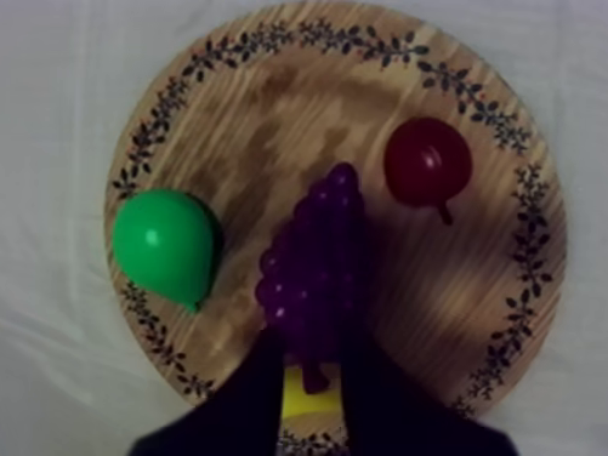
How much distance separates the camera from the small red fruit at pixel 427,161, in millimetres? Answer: approx. 237 millimetres
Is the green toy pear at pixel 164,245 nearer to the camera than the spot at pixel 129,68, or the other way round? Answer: the green toy pear at pixel 164,245
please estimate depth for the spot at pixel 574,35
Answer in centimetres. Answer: approx. 24.2 centimetres
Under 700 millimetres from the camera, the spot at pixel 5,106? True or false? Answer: true
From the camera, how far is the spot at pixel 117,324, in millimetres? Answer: approx. 373 millimetres
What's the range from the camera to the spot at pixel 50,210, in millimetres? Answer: approx. 373 millimetres
